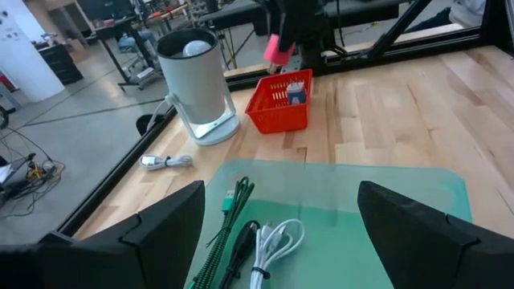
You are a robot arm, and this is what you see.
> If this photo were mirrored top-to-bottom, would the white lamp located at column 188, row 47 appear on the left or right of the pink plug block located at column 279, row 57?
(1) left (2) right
1
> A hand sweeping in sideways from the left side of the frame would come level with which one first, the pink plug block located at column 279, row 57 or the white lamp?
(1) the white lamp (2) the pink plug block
1
